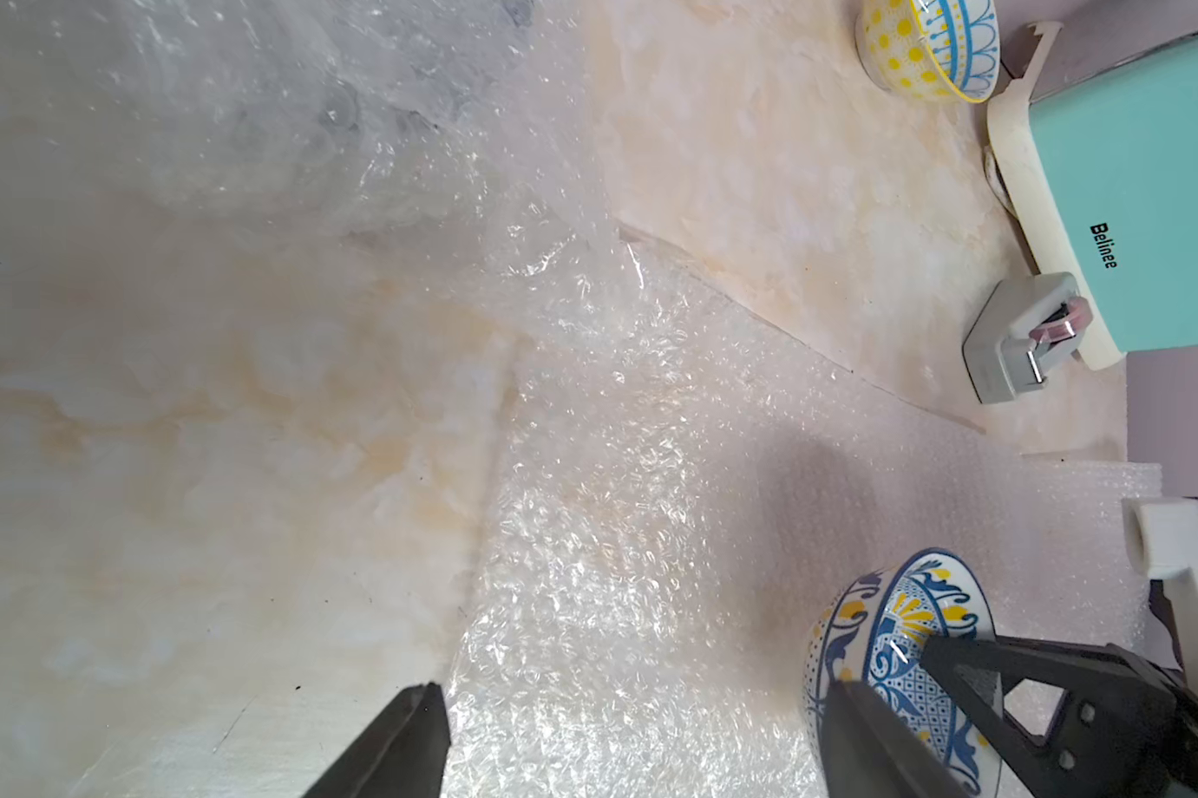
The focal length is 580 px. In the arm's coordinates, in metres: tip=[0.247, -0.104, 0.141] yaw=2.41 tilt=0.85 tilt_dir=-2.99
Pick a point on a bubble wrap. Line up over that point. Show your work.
Bubble wrap: pixel (712, 475)
Going straight down, the gripper lands at: (407, 605)
Gap right in the picture ≈ 0.140 m
Gap up in the picture ≈ 0.043 m
Picture right, in the arm's axes = (cos(yaw), sin(yaw)) = (cos(2.41), sin(2.41)) = (-0.744, 0.668)
Picture up, in the arm's axes = (-sin(yaw), cos(yaw)) = (-0.668, -0.744)
Move = gap right * picture right + gap up * picture up = 0.140 * (-0.744, 0.668) + 0.043 * (-0.668, -0.744) = (-0.133, 0.062) m
Target = tip + move = (0.247, -0.104) + (-0.133, 0.062) = (0.114, -0.042) m
Distance to move = sqrt((-0.133)^2 + 0.062^2) = 0.147 m
Lined up before moving (within 0.02 m)? 0.147 >= 0.02, so no
